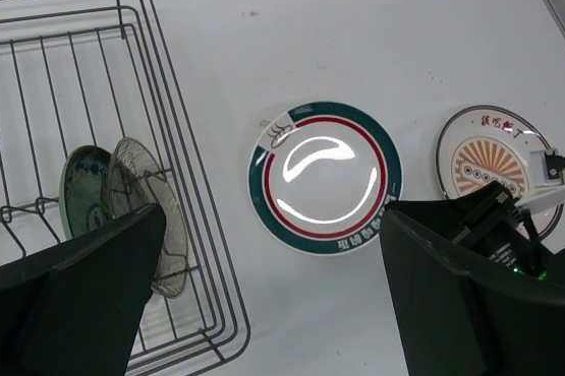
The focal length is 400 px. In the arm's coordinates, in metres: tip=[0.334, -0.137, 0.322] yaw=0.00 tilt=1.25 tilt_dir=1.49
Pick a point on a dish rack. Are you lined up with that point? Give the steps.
Dish rack: at (67, 67)
Where the gripper would land if lowered straight down: (214, 282)
Error right in the picture ≈ -0.188 m
Error up in the picture ≈ 0.235 m
Picture right, in the arm's axes = (cos(yaw), sin(yaw)) = (cos(0.00), sin(0.00)) = (1.000, 0.000)
Picture up, in the arm's axes = (-sin(yaw), cos(yaw)) = (0.000, 1.000)
Move = error right · picture right + error up · picture up = -0.188 · (1.000, 0.000) + 0.235 · (0.000, 1.000) = (-0.188, 0.235) m
Goal = tip + move = (0.334, -0.137) + (-0.188, 0.235) = (0.146, 0.098) m
Distance to move = √((-0.188)² + 0.235²) = 0.301 m
Lined up (within 0.02 m)? 0.301 ≥ 0.02, so no
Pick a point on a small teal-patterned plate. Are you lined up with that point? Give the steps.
Small teal-patterned plate: at (86, 167)
Where the gripper would land if lowered straight down: (214, 282)
Error right in the picture ≈ -0.122 m
Error up in the picture ≈ 0.083 m
Picture right, in the arm's axes = (cos(yaw), sin(yaw)) = (cos(0.00), sin(0.00)) = (1.000, 0.000)
Picture up, in the arm's axes = (-sin(yaw), cos(yaw)) = (0.000, 1.000)
Move = error right · picture right + error up · picture up = -0.122 · (1.000, 0.000) + 0.083 · (0.000, 1.000) = (-0.122, 0.083) m
Goal = tip + move = (0.334, -0.137) + (-0.122, 0.083) = (0.212, -0.054) m
Distance to move = √((-0.122)² + 0.083²) = 0.148 m
Lined up (within 0.02 m)? 0.148 ≥ 0.02, so no
